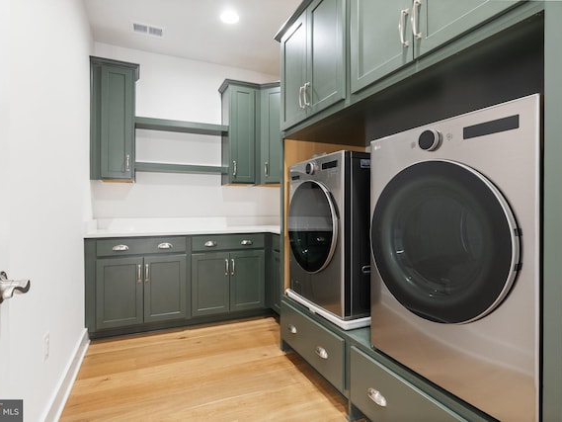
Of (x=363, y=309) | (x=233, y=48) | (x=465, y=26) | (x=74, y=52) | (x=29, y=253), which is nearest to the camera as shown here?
(x=465, y=26)

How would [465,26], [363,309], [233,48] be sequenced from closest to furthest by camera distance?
[465,26] → [363,309] → [233,48]

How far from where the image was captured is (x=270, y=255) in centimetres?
303

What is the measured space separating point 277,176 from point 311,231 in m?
1.55

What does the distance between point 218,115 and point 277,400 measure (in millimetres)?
2878

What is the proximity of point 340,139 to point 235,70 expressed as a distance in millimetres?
2037

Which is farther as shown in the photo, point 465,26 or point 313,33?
point 313,33

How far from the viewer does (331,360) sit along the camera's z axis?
167 cm

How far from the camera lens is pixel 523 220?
862 mm

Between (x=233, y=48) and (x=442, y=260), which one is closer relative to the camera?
(x=442, y=260)

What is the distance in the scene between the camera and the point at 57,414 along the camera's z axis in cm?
156

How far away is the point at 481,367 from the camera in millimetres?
974

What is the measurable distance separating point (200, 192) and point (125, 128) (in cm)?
97

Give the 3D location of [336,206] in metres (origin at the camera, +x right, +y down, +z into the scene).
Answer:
(0.29, -0.03, 1.63)

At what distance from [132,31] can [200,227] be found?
6.52ft

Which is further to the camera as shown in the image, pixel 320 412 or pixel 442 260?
pixel 320 412

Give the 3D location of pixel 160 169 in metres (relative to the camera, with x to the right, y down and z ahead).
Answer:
(-1.20, -0.41, 3.01)

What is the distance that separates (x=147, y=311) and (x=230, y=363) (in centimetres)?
93

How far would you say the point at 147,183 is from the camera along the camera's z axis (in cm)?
315

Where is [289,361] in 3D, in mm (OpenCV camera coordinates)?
(60, 1068, 2185)

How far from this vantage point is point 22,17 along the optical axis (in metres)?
1.19

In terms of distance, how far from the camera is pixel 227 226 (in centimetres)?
348

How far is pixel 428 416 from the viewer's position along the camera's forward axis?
3.68 feet
